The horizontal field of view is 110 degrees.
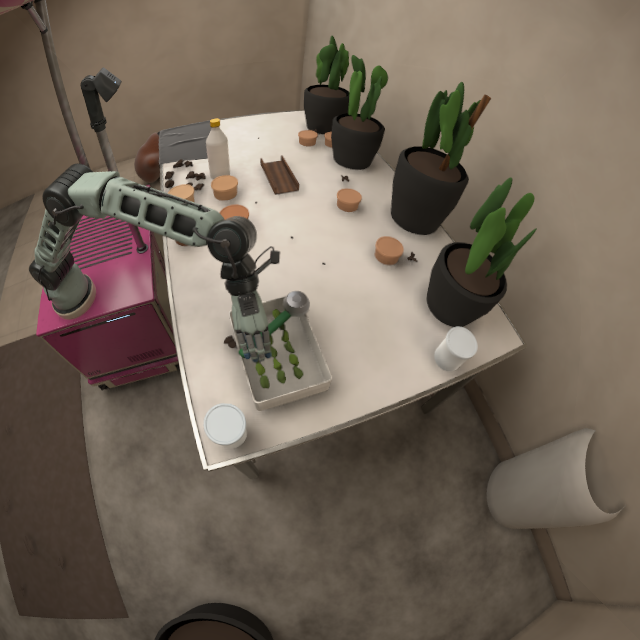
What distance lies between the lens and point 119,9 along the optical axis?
1.373 m

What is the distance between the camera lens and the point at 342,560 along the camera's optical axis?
117.8 centimetres

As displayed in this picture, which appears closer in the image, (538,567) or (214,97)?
(538,567)

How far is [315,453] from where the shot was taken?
4.708ft

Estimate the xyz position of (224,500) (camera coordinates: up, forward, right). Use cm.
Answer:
(-79.5, 127.2, -42.0)

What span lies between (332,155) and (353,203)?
43.9cm

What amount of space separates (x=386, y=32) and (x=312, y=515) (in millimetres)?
2483

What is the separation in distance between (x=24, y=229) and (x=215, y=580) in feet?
9.827

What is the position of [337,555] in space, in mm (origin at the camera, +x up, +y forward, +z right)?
(-1023, 1189, 76)

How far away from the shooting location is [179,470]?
4.310ft

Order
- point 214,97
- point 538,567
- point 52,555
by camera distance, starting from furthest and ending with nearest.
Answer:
point 214,97 > point 538,567 > point 52,555

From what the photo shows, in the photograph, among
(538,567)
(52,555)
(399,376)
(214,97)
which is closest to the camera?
(399,376)

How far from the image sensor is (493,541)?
4.051 ft

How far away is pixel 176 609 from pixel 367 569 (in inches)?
34.39

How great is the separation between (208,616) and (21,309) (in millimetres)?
2147

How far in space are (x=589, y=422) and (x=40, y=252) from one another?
194.1 cm

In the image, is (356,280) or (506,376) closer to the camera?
(356,280)

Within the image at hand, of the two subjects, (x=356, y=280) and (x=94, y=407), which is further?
(x=94, y=407)

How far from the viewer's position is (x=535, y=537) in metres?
1.223

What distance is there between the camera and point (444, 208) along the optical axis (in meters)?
1.028

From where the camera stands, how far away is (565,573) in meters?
1.001

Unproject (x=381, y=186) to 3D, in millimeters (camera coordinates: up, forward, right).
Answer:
(566, 1315, 261)

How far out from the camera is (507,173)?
1.059 meters
